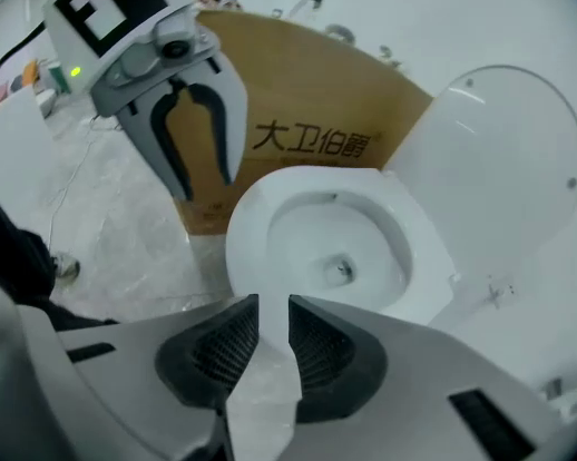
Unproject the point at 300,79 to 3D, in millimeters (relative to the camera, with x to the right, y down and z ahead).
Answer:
(28, -289, 254)

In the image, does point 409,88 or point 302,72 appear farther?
point 409,88

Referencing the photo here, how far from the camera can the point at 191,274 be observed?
574 millimetres

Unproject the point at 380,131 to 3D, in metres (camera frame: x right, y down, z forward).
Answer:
(0.277, -0.285, 0.422)

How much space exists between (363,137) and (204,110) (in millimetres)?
421

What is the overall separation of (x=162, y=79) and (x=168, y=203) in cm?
72.2

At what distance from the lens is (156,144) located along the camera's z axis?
10.5cm

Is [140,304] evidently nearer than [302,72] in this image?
No

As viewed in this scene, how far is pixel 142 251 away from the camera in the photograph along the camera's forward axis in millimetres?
546

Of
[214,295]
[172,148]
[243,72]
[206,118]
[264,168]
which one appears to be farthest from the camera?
[214,295]

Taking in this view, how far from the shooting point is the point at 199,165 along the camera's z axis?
1.190 ft

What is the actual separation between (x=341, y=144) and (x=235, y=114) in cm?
39.3

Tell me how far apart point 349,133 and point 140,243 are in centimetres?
85.6

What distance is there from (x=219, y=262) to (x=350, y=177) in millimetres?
538

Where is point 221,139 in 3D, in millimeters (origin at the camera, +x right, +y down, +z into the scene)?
(-60, -82, 132)

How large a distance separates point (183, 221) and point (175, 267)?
0.193m

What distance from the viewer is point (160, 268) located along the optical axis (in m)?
0.548

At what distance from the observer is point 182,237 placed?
610 mm

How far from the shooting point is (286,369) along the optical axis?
517 millimetres

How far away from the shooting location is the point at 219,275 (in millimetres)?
601

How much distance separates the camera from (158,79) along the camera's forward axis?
0.248ft

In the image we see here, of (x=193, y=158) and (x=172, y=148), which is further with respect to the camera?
(x=193, y=158)

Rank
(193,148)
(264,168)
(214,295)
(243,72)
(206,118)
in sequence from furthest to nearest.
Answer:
(214,295) > (264,168) > (193,148) > (206,118) > (243,72)
